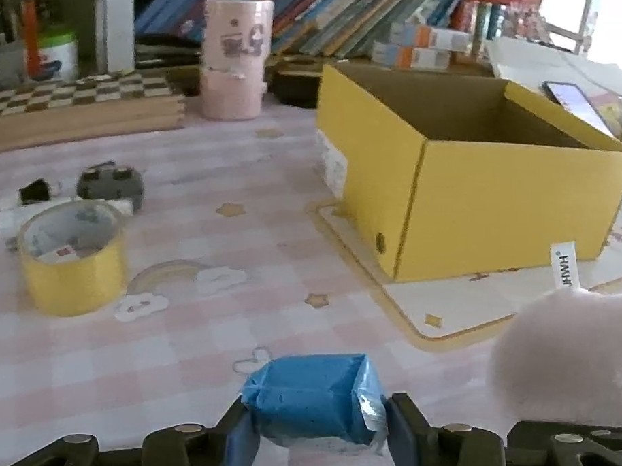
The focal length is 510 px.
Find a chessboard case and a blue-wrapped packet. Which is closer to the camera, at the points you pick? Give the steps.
Chessboard case: pixel (92, 107), depth ≈ 53.2 cm
Blue-wrapped packet: pixel (319, 398), depth ≈ 13.0 cm
Comparison: 13.0 < 53.2
Answer: blue-wrapped packet
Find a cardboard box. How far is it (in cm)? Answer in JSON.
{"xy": [455, 174], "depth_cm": 33.8}
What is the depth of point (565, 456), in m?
0.08
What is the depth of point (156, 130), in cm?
58.2
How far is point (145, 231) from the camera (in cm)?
40.6
